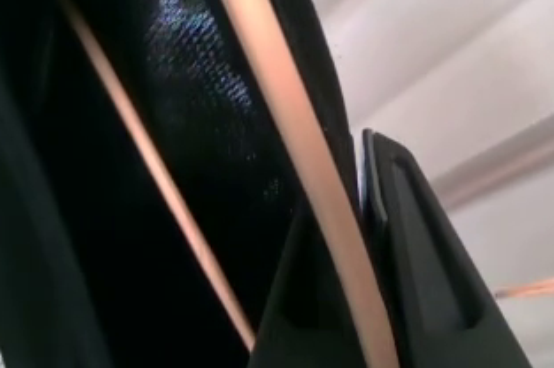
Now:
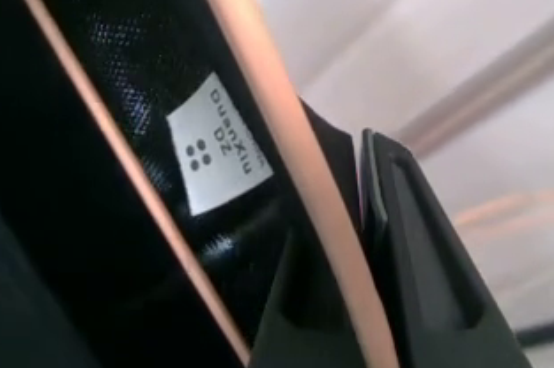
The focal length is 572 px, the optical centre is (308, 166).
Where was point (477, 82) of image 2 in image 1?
out of view
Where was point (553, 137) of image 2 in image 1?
out of view
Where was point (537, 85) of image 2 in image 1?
out of view
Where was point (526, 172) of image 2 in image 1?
out of view
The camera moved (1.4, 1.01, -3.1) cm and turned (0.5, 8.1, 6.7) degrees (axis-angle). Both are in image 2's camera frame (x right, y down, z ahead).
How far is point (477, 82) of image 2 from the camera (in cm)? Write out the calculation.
Match in image 1: out of view, so can't triangulate
Estimated depth ≈ 88.3 cm
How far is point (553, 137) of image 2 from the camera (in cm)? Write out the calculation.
Match in image 1: out of view, so can't triangulate
Estimated depth ≈ 84.1 cm
